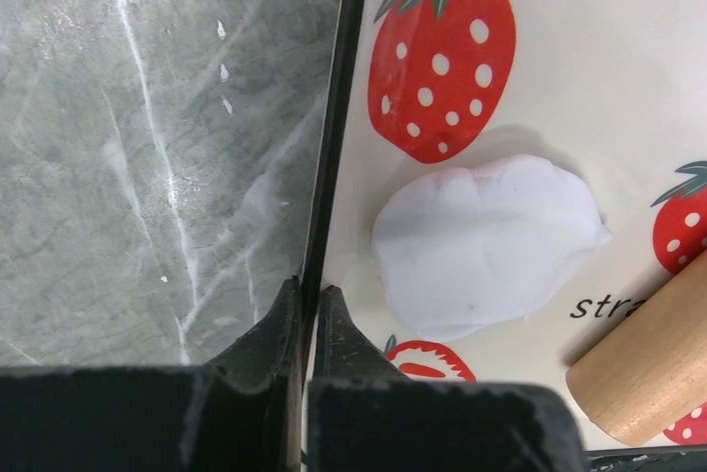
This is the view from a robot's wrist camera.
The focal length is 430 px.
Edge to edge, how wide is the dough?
Roughly 7.6 cm.

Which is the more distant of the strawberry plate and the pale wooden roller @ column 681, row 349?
The pale wooden roller lies farther out.

